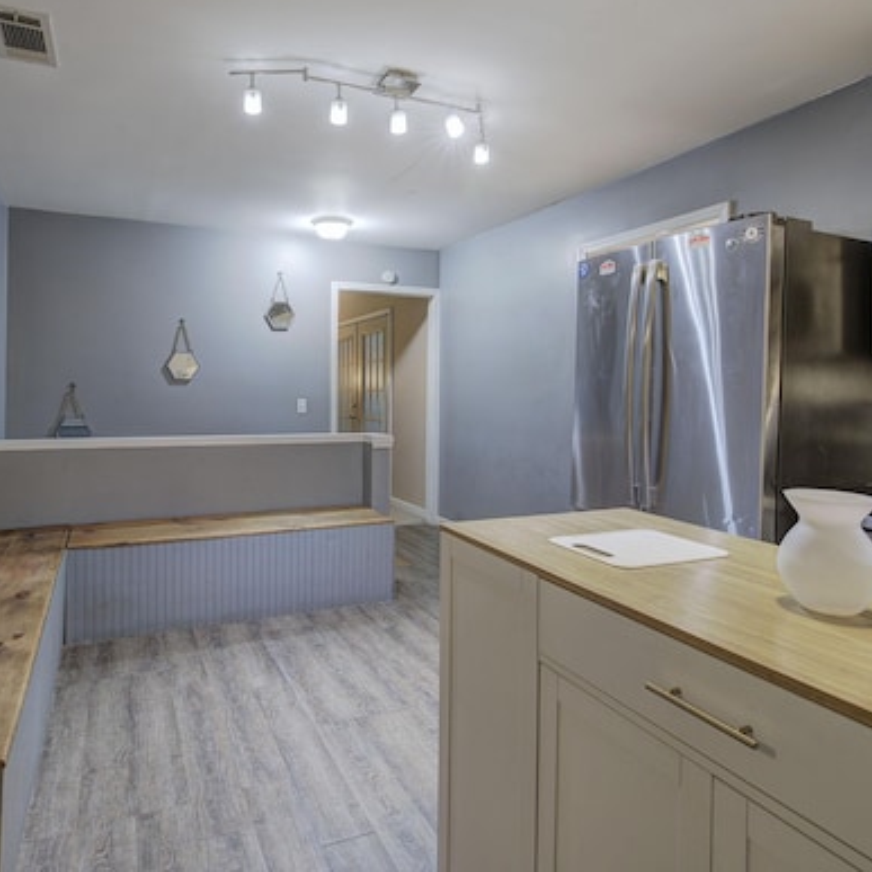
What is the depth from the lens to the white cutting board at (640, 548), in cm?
133.4
